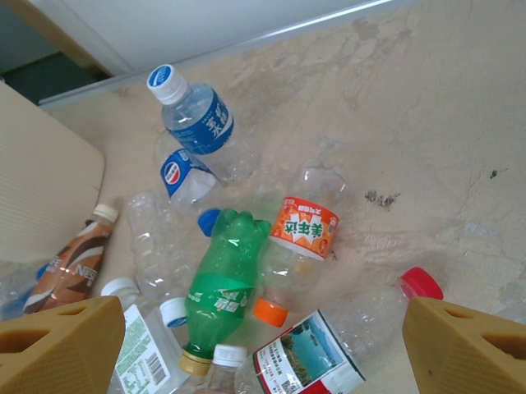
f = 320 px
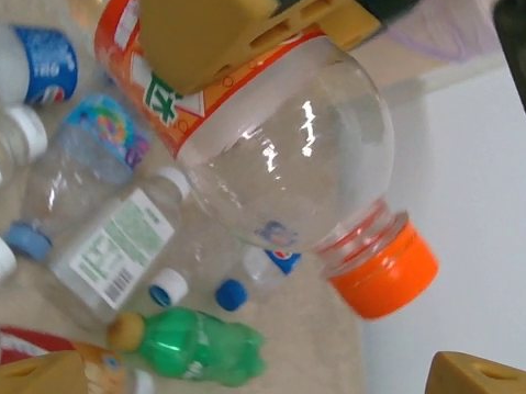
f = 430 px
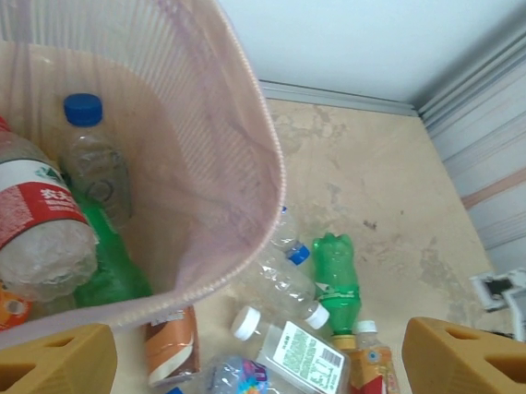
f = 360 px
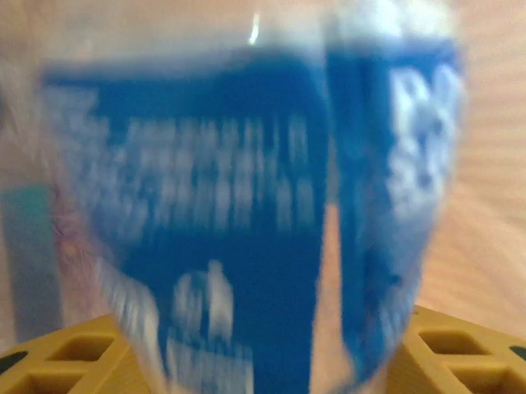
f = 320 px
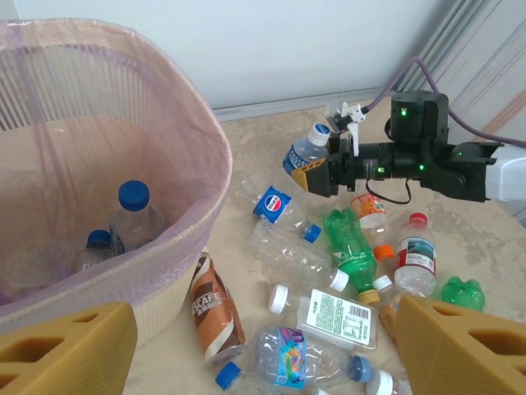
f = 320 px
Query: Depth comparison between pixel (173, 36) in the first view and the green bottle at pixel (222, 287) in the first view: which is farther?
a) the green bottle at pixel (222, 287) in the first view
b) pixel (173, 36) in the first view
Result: b)
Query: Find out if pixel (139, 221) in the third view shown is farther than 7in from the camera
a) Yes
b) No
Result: a)
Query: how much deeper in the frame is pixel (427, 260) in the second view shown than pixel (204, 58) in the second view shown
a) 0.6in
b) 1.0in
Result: b)
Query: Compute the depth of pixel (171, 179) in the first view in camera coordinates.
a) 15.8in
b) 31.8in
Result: a)
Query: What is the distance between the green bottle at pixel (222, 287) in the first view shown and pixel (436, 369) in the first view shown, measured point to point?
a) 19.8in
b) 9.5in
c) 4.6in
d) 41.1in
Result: b)
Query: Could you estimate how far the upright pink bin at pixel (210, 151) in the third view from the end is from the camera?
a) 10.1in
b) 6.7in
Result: a)
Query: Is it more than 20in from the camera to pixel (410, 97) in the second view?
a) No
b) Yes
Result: b)
